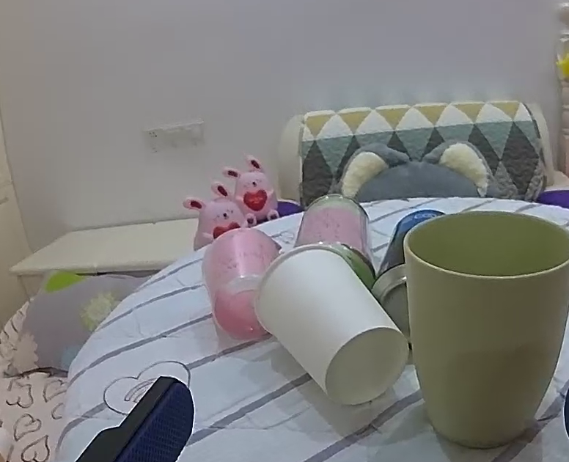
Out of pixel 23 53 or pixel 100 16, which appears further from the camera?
pixel 23 53

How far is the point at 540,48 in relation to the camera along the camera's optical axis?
1.102 meters

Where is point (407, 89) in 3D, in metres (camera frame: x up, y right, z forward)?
(0.425, 0.353, 1.268)

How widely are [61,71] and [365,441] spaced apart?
1.812 meters

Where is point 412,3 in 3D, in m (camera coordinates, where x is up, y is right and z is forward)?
(0.673, 0.345, 1.167)

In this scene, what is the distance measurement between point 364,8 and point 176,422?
4.389 feet

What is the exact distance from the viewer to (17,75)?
1636mm

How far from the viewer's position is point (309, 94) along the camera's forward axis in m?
1.355

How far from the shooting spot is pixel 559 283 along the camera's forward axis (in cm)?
15.0

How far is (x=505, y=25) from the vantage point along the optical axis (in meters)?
1.109

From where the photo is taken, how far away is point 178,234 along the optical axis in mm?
1496

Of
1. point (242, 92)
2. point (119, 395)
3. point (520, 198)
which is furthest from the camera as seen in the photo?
point (242, 92)

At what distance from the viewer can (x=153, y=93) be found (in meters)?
1.497

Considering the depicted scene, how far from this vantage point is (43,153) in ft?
5.673

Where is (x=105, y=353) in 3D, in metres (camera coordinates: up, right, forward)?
(-0.093, -0.146, 0.333)

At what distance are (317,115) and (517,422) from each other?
3.908 ft

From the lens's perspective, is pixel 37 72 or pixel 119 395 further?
pixel 37 72

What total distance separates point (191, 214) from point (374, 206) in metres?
1.143

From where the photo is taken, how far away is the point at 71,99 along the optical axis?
5.248ft

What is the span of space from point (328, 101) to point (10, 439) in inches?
50.48

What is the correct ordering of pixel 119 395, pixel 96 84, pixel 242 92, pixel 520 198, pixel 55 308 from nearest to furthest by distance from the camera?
pixel 119 395
pixel 520 198
pixel 55 308
pixel 242 92
pixel 96 84

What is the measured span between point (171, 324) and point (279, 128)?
44.61 inches
